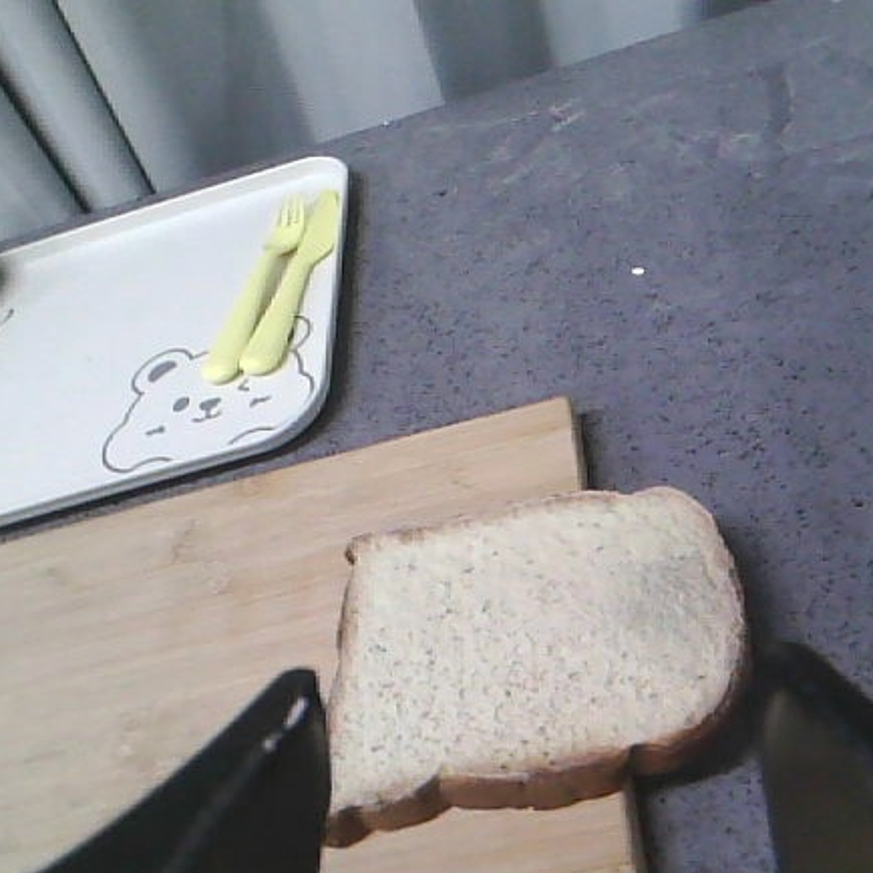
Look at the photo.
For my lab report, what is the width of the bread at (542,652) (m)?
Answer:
~0.134 m
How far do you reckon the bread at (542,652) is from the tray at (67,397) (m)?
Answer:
~0.371 m
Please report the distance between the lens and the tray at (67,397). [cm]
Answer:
~55.6 cm
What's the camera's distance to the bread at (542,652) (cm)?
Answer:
~31.3 cm
